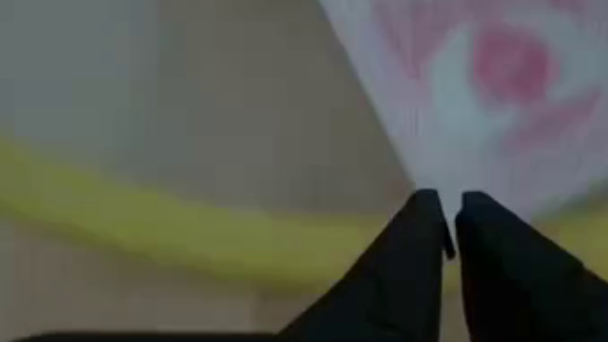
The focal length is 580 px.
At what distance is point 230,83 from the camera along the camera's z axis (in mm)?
167

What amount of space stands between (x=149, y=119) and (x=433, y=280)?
0.385 feet

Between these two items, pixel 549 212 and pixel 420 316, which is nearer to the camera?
pixel 420 316

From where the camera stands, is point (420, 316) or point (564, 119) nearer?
point (420, 316)

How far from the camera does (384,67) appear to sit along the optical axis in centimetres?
15.1

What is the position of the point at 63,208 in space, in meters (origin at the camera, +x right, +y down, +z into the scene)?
(-0.062, 0.009, 0.165)

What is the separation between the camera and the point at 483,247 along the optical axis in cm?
8.1

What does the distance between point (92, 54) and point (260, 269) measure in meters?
0.09

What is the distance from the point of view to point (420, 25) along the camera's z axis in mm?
154

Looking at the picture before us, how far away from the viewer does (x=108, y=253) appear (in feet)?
0.52

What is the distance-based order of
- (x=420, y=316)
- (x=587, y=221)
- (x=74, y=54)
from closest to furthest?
(x=420, y=316)
(x=587, y=221)
(x=74, y=54)

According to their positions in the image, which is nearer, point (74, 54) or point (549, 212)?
point (549, 212)

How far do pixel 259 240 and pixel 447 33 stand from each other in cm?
7.3

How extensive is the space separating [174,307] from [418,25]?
0.10m

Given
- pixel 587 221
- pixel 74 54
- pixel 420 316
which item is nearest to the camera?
pixel 420 316

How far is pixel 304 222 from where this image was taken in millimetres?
148

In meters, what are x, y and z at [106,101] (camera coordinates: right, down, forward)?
(-0.055, -0.020, 0.174)

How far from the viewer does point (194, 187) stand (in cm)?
15.9

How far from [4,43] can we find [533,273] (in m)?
0.18

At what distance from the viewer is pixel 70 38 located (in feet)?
0.61

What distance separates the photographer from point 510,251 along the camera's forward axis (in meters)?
0.08

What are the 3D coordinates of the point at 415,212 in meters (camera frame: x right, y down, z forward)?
(0.018, 0.007, 0.094)
